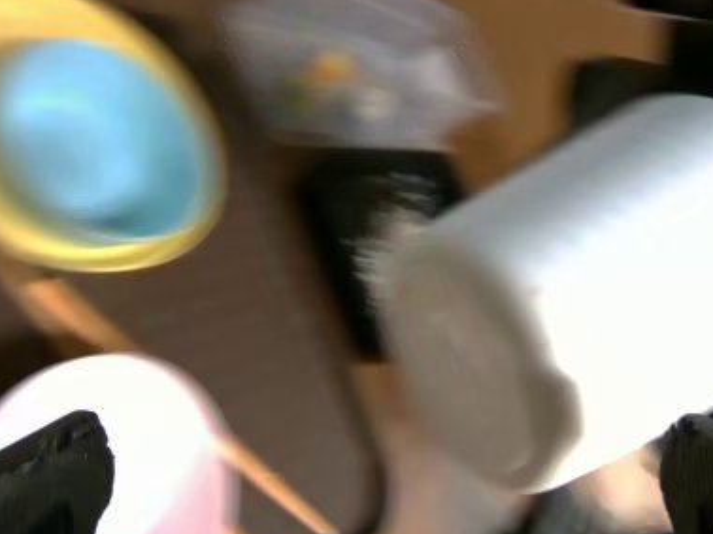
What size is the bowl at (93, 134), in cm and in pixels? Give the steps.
Real size: about 13.0 cm
Edges: (0, 66), (192, 219)
Size in the image = sqrt((192 - 0)^2 + (219 - 66)^2) = 246 px
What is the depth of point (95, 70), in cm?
36.6
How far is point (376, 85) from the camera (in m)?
0.643
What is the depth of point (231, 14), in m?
0.537
